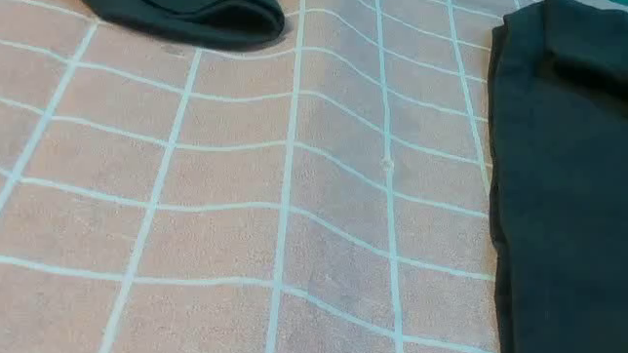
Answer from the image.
With point (112, 215) set to zero depth, point (490, 17) sits at 23.8cm.
